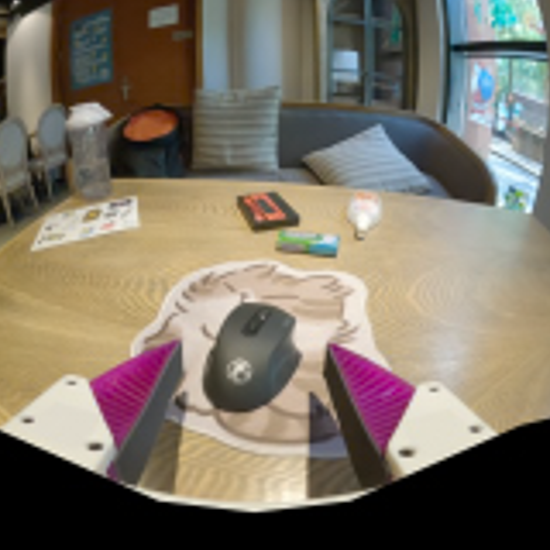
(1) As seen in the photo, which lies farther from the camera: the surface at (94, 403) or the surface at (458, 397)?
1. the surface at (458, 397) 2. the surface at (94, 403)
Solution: 1
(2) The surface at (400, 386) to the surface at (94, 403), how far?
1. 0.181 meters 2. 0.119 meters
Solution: 2
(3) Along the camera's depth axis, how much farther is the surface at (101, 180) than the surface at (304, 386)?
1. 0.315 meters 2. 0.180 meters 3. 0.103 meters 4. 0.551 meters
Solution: 1
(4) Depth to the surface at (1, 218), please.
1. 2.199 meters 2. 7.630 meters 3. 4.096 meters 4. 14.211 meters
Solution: 1
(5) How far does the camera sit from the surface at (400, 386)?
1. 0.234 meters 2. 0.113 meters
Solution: 2
